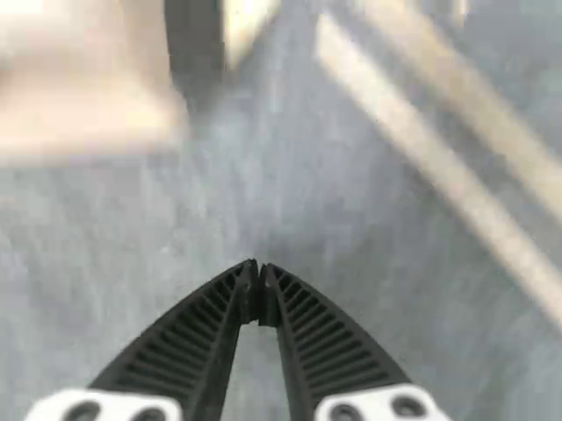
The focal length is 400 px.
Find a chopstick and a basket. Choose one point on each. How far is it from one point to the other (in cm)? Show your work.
Chopstick: at (439, 157), depth: about 15.3 cm
Basket: at (83, 83), depth: about 15.8 cm
Gap across the image: about 14.2 cm
Depth gap = 15.8 - 15.3 = 0.5 cm
Distance = sqrt(gap across the image^2 + depth gap^2) = sqrt(14.2^2 + 0.5^2) = 14.2 cm
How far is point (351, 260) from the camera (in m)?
0.152
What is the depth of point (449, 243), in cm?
15.1
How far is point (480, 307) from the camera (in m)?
0.149
